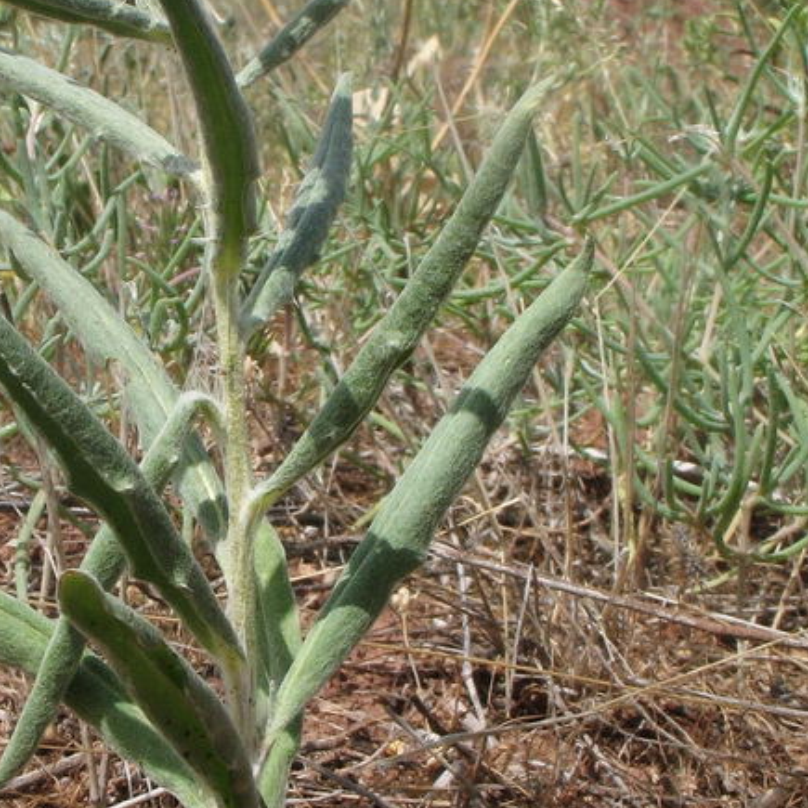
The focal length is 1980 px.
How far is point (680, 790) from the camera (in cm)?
37.1
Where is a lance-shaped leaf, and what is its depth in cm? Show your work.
Location: (413, 513)
Edges: (262, 786), (587, 251)
Apparent size = sqrt((587 - 262)**2 + (786 - 251)**2) = 626 px
Real size ~ 9.5 cm
Distance = focal length * real size / apparent size = 1980 * 9.5 / 626 = 30.0 cm
